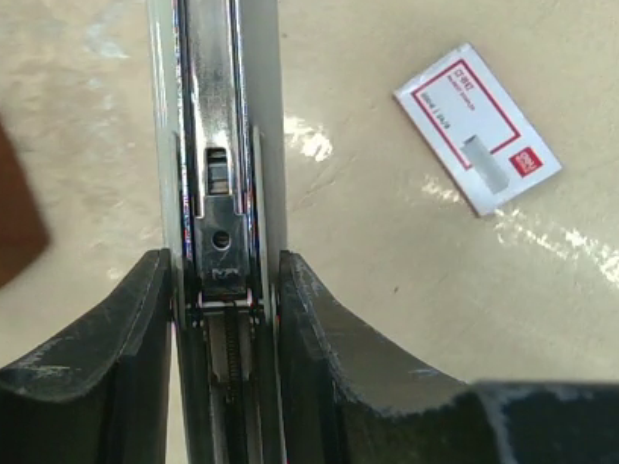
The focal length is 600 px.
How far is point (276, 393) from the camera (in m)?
0.133
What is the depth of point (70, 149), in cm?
33.7
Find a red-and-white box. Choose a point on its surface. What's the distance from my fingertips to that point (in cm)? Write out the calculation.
Where the fingertips would meet: pixel (226, 266), depth ≈ 14.9 cm
Red-and-white box: pixel (471, 123), depth ≈ 26.0 cm
Ahead = object depth - fingertip depth = 26.0 - 14.9 = 11.1 cm
Right of the fingertips ≈ 10.6 cm
Down from the fingertips ≈ -4.9 cm
Total distance = √(ahead² + right² + down²) = √(11.1² + 10.6² + (-4.9)²) = 16.1 cm
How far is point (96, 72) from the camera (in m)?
0.334
